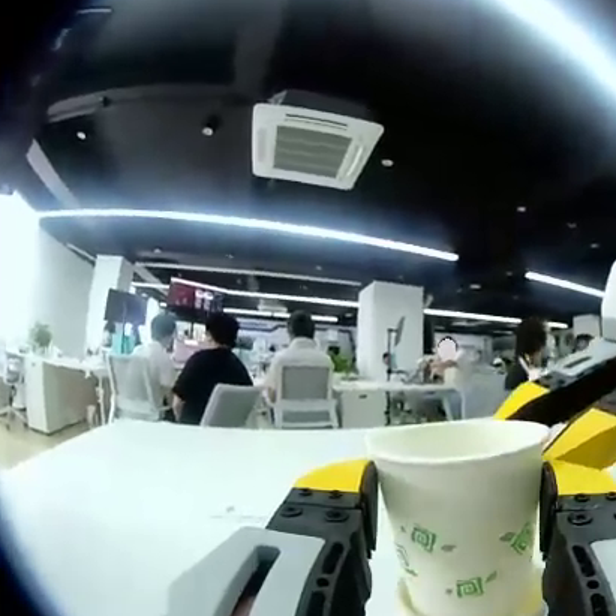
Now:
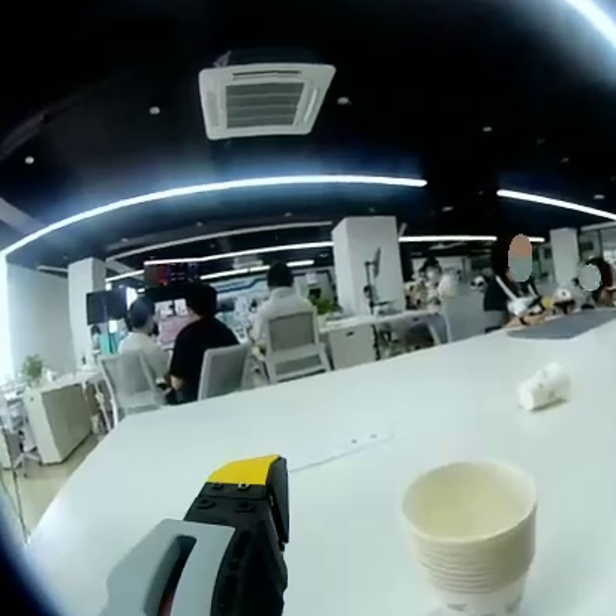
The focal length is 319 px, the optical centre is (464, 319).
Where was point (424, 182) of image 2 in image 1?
[456, 256]
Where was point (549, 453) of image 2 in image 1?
hidden
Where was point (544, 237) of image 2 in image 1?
[567, 323]
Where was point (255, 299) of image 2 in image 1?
[274, 344]
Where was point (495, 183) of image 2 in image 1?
[524, 265]
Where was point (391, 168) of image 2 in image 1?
[425, 238]
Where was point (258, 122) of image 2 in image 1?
[303, 168]
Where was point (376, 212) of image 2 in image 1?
[405, 280]
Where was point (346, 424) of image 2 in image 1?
hidden
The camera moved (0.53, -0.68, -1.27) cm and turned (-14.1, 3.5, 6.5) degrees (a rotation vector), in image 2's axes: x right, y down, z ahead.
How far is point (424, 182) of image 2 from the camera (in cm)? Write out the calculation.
In image 1: (456, 256)
Lens distortion: too large to triangulate
Depth by eye: about 427.2 cm
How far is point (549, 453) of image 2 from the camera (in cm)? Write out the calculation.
In image 1: hidden, so can't triangulate
Depth by eye: about 39.4 cm
